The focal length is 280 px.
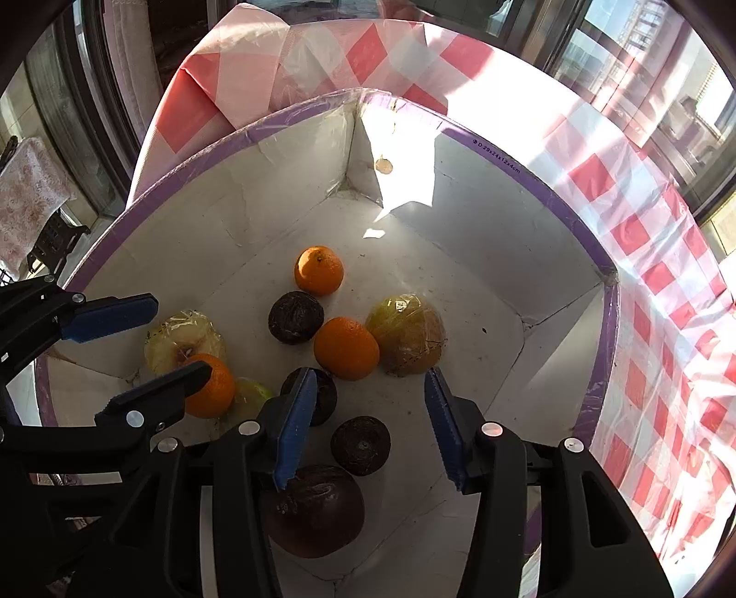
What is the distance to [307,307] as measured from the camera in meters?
0.205

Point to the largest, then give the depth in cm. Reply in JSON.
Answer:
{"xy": [318, 511], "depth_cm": 12.2}

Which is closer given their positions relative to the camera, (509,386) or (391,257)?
(509,386)

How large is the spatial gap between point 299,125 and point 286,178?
4.6 centimetres

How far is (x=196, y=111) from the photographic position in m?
0.118

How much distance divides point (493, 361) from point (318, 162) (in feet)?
0.753

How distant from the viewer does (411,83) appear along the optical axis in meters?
0.264

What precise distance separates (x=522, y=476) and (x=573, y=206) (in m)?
0.408

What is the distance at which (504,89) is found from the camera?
0.808ft

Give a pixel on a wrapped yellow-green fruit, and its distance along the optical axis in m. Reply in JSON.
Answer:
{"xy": [407, 334], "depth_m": 0.196}

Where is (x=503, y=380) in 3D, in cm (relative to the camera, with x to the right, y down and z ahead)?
(11.7, 6.5, 22.4)

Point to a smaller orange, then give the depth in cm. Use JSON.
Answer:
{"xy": [319, 270], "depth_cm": 20.9}

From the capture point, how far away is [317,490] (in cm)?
13.1

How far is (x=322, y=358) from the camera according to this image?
0.188 metres

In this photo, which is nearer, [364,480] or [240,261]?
[364,480]

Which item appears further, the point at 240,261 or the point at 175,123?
the point at 240,261

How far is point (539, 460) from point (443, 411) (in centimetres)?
3.5

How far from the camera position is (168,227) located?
0.144 metres

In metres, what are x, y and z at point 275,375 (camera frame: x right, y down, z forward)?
(-0.072, 0.052, 0.204)

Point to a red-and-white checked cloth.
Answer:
(667, 322)

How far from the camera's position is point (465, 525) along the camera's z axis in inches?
4.80
